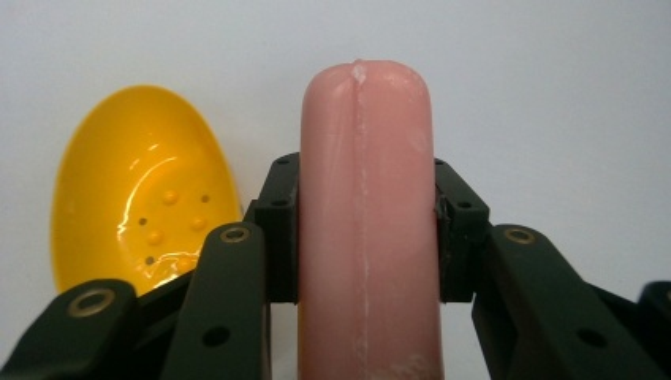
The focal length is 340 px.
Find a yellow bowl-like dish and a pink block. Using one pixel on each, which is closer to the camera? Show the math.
Yellow bowl-like dish: at (146, 195), depth ≈ 16.9 cm
Pink block: at (369, 304), depth ≈ 7.5 cm
Compare the depths: 7.5 < 16.9
Answer: pink block
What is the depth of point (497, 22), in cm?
26.5
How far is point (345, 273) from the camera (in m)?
0.08
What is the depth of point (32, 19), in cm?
23.6
